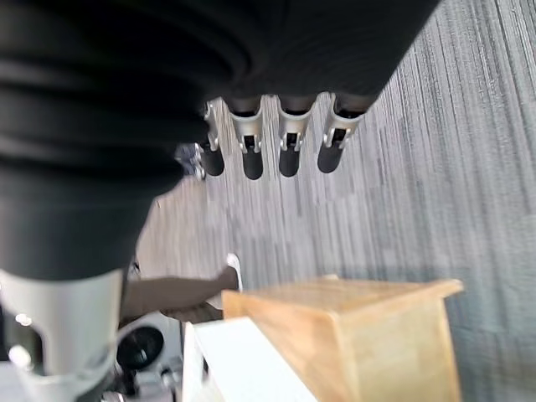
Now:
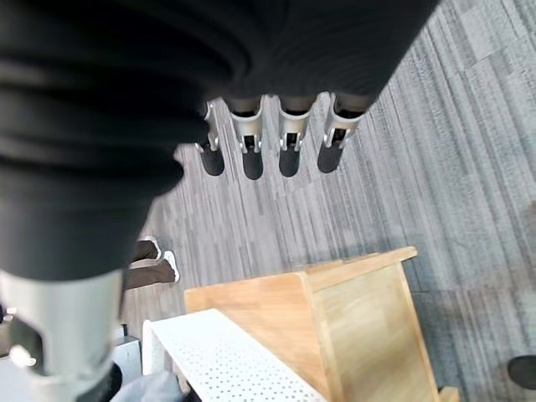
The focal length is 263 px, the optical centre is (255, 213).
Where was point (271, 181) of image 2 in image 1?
[312, 185]
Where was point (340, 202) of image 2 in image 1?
[384, 219]
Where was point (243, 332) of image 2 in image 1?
[273, 350]
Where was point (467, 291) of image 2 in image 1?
[515, 337]
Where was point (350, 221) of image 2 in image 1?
[392, 241]
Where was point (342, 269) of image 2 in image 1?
[377, 307]
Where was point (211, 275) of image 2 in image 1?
[247, 266]
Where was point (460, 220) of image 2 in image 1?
[516, 262]
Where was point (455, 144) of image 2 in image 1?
[523, 178]
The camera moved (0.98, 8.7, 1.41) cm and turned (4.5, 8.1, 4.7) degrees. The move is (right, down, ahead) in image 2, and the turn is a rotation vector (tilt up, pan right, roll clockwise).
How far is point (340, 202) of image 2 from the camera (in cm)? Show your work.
Same point in image 1: (384, 219)
Lens distortion: small
Without the rotation = (384, 219) rotated by (-4.5, -8.1, -4.7) degrees = (342, 230)
Shift in y = 230 - 202 = 28 px
Pixels from centre = 230 - 213 = 17 px
Depth = (focal length · move down - pixels from centre · move ahead) / shift = (263 · 8.7 - 17 · 1.41) / 28 = (2288.1 - 23.97) / 28 = 2264.13 / 28 = 80.9 cm
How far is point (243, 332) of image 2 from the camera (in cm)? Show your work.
Same point in image 1: (273, 350)
Lens distortion: small
Without the rotation = (273, 350) rotated by (-4.5, -8.1, -4.7) degrees = (248, 376)
Shift in y = 376 - 332 = 44 px
Pixels from centre = 376 - 213 = 163 px
Depth = (focal length · move down - pixels from centre · move ahead) / shift = (263 · 8.7 - 163 · 1.41) / 44 = (2288.1 - 229.83) / 44 = 2058.27 / 44 = 46.8 cm
